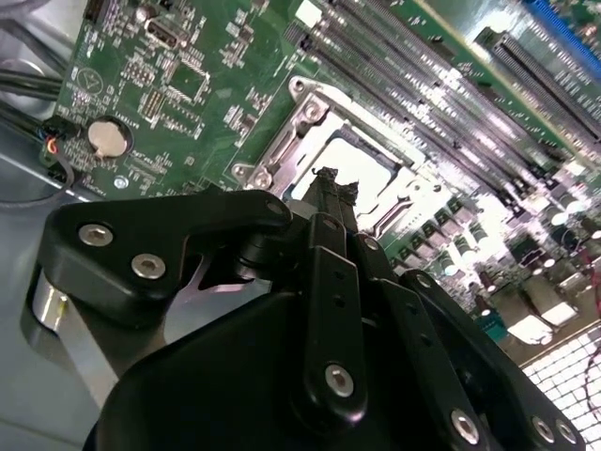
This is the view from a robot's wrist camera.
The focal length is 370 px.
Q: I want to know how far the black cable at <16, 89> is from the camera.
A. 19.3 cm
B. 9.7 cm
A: A. 19.3 cm
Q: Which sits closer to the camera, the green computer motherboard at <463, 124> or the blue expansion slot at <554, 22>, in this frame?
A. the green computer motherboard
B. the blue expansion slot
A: B. the blue expansion slot
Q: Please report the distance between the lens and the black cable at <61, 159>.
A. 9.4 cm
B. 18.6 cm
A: B. 18.6 cm
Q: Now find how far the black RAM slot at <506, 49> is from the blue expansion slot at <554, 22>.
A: 2.0 cm.
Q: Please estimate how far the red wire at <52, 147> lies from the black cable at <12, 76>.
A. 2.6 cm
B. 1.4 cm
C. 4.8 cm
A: C. 4.8 cm
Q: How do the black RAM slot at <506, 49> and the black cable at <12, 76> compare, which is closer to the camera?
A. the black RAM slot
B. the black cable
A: A. the black RAM slot
